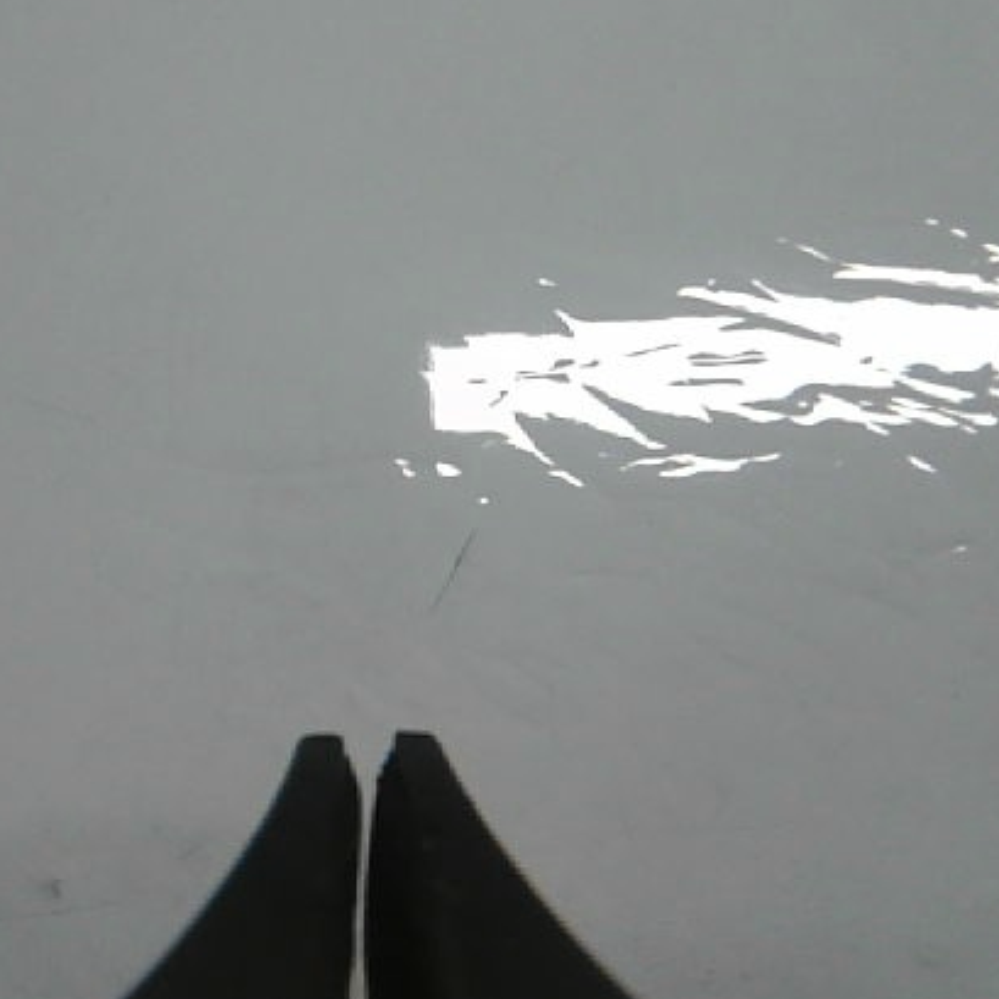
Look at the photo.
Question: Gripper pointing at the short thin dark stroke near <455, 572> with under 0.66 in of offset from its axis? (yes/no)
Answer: No.

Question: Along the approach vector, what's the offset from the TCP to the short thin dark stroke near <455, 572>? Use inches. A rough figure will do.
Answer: 4 in ahead.

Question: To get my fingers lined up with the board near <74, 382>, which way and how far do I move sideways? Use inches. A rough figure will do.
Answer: Around 2 in left.

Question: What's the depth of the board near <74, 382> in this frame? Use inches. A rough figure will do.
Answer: The depth is 9 in.

